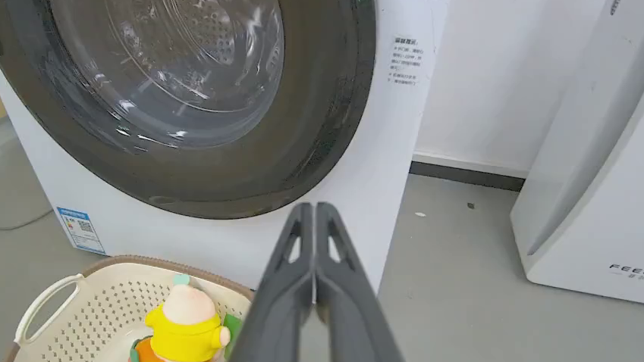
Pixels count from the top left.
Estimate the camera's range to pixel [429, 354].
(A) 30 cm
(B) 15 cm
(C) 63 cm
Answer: (C) 63 cm
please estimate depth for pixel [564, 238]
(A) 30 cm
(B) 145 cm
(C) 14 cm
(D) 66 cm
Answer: (D) 66 cm
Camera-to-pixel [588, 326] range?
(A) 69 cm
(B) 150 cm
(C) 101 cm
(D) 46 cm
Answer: (A) 69 cm
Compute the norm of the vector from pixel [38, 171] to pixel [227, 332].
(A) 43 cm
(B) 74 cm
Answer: (A) 43 cm
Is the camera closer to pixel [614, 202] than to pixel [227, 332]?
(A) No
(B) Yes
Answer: (A) No
